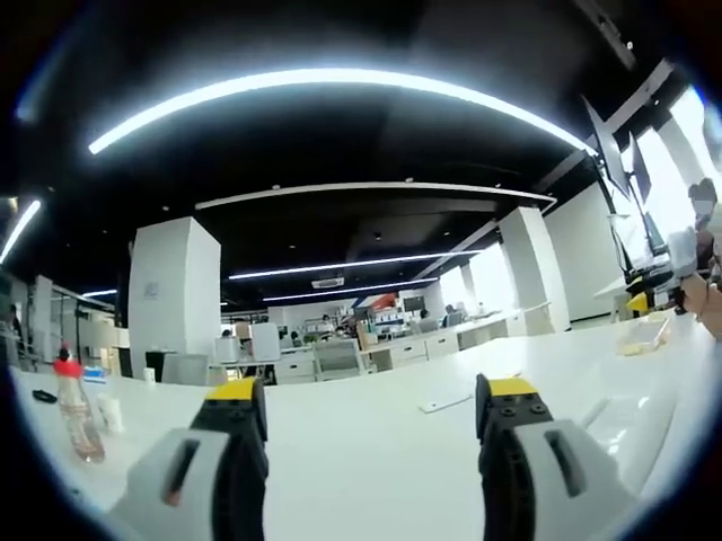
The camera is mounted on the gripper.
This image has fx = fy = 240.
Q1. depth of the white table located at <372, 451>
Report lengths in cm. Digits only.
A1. 30

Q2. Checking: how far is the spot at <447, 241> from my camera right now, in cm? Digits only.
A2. 532

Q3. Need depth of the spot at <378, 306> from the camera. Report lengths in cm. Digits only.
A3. 542

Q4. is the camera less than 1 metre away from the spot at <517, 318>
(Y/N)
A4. N

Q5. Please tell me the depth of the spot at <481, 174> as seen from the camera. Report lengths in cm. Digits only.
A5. 322

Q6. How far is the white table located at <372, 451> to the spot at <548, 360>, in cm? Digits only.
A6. 54

